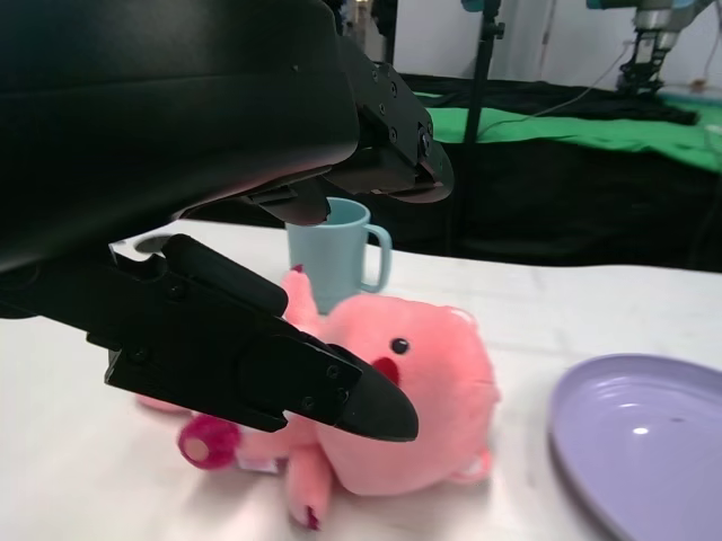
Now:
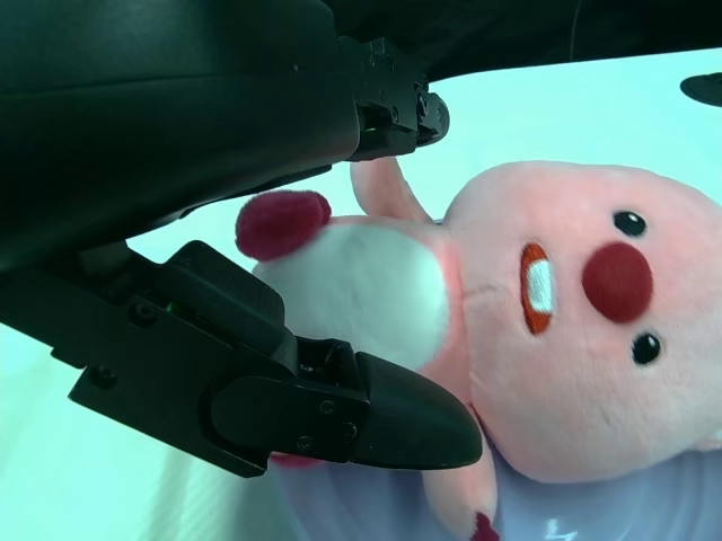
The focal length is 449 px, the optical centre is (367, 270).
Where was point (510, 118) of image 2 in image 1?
[668, 302]
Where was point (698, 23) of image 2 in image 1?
out of view
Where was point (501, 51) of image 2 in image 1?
[628, 253]
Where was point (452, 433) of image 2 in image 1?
on the gripper
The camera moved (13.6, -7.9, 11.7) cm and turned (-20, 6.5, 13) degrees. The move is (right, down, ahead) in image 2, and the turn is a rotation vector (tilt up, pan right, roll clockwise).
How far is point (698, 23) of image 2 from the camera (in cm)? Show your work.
Same point in image 1: out of view, so can't triangulate
Estimated depth ~ 65.4 cm
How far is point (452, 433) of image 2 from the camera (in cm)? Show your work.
Same point in image 1: it moves with the camera, so can't triangulate
Estimated depth ~ 11.0 cm
